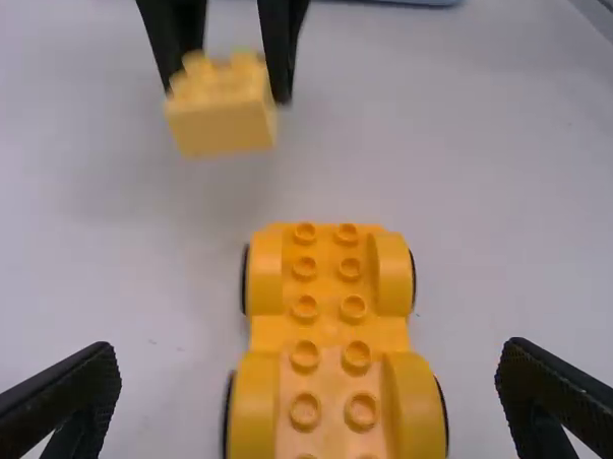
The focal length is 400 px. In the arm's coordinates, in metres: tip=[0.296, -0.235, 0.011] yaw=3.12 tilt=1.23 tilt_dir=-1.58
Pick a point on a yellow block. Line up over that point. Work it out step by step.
Yellow block: pixel (221, 109)
Where the gripper would land: (312, 398)
Offset right in the image: about -0.026 m
Offset up in the image: about 0.068 m
Image right, in the arm's axes = (cos(yaw), sin(yaw)) = (cos(3.12), sin(3.12)) = (-1.000, 0.022)
Image up, in the arm's axes = (-sin(yaw), cos(yaw)) = (-0.022, -1.000)
Move = offset right * image right + offset up * image up = -0.026 * (-1.000, 0.022) + 0.068 * (-0.022, -1.000) = (0.025, -0.069) m
Target = tip + move = (0.296, -0.235) + (0.025, -0.069) = (0.321, -0.304) m
Distance to move = sqrt(0.025^2 + (-0.069)^2) = 0.073 m
Lined up already (within 0.02 m)? 0.073 >= 0.02, so no
